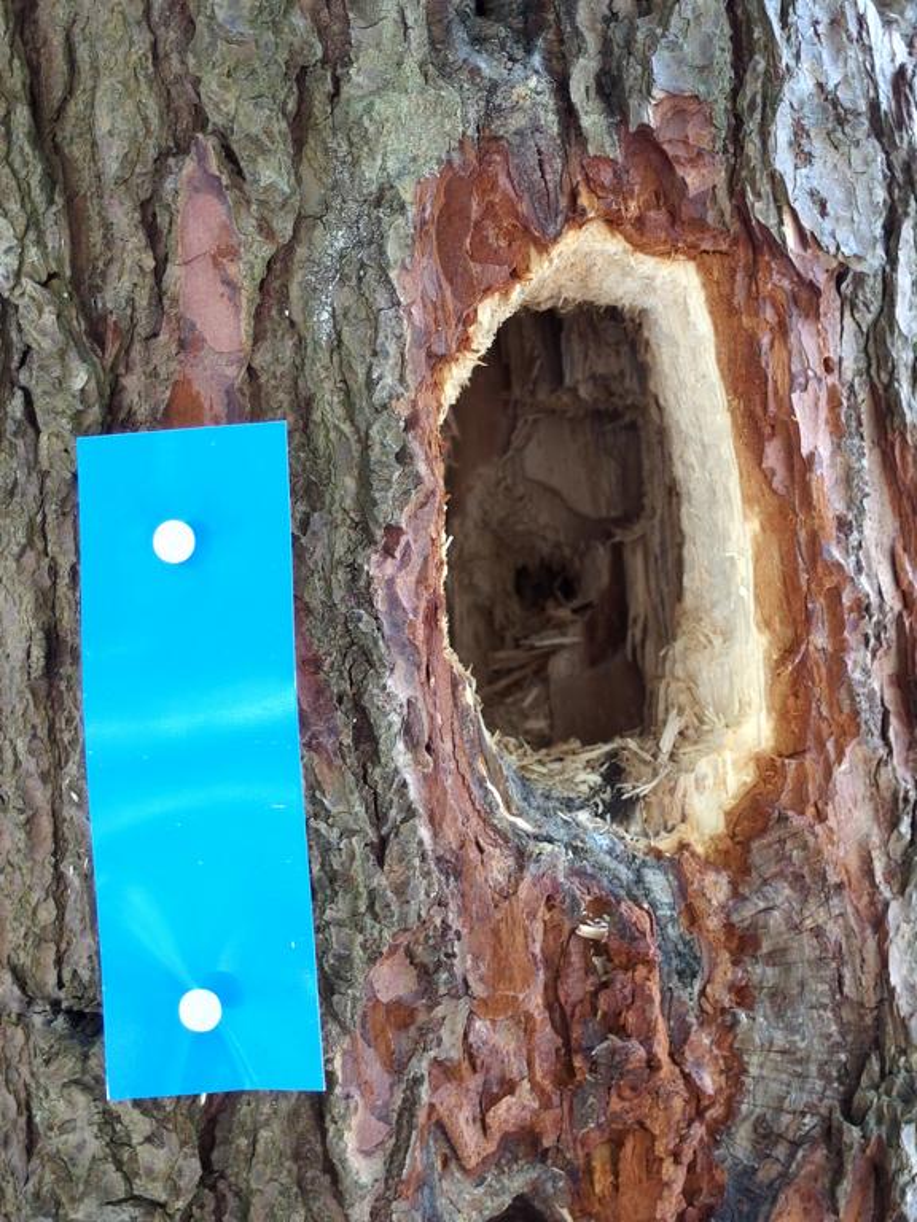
**What's the distance to the rim of tree hole from the camera position? [inches] Use a full sentence.**
In camera coordinates, the rim of tree hole has a depth of 19.0 in.

**What's the distance to the blue rectangular tag from the camera position? [inches] Use a full sentence.**
In camera coordinates, the blue rectangular tag has a depth of 13.9 in.

**Is the blue rectangular tag small enough across to fit a 0.7 in opening?**
No

